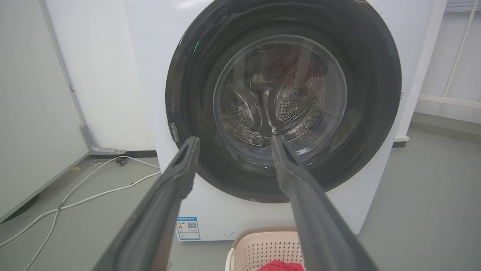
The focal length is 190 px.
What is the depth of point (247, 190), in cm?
47.7
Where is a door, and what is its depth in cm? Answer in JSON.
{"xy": [376, 94], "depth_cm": 37.4}
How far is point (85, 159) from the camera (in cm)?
115.1
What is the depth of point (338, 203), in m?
0.54
